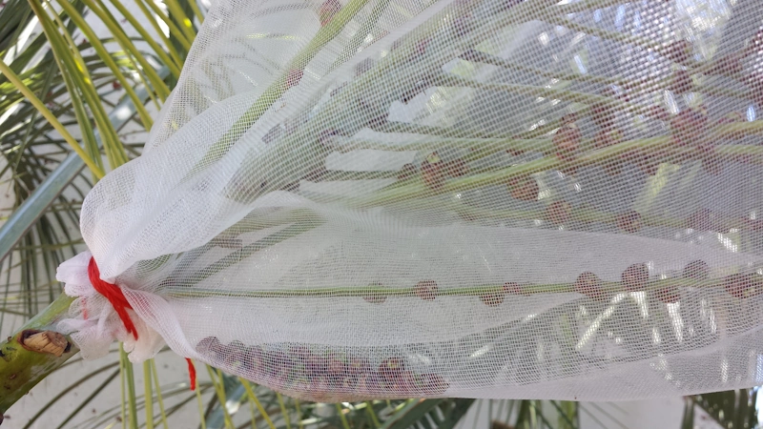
how far is it the red twine knot at column 123, row 307 to the cluster of small fruit at column 322, row 371
No need to be exact.
8 cm
Before I go further, how long is the cluster of small fruit at column 322, row 371? No need to be exact.
10 cm
What's the distance to the red twine knot at column 123, row 307 from the camera position? No need to be exact.
41 cm
How far away from the viewer does the cluster of small fruit at column 322, row 371 sit? No need to be exact.
40 cm
